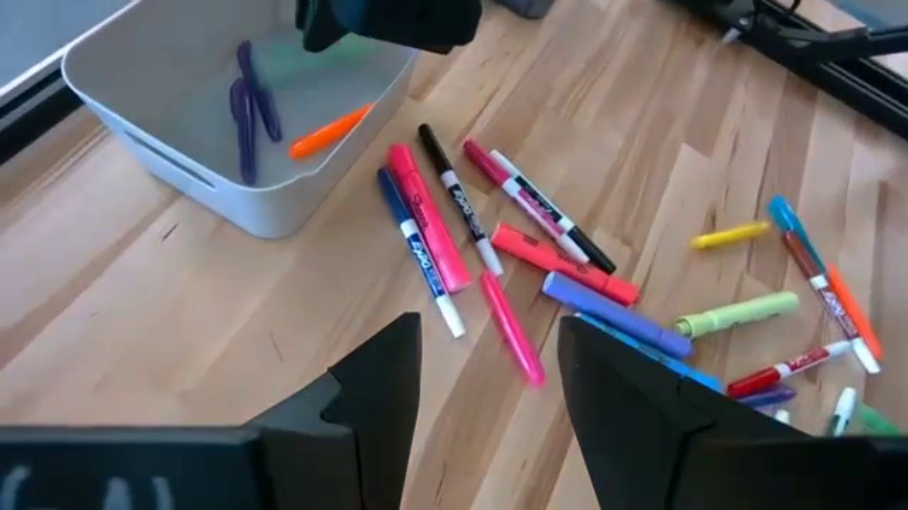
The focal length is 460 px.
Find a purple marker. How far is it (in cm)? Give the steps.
Position in the image: (578, 296)
Edge pixels: (545, 280), (689, 352)
Apparent size = √((689 - 545)² + (352 - 280)²) = 161 px
Actual size ≈ 12.2 cm
Distance = focal length · actual size / apparent size = 460 · 12.2 / 161 = 34.9 cm
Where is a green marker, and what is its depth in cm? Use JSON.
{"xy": [776, 303], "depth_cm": 37.7}
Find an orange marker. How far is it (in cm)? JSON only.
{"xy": [317, 139], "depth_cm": 33.6}
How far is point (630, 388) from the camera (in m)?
0.073
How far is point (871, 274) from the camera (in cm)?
43.8
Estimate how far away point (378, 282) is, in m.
0.318
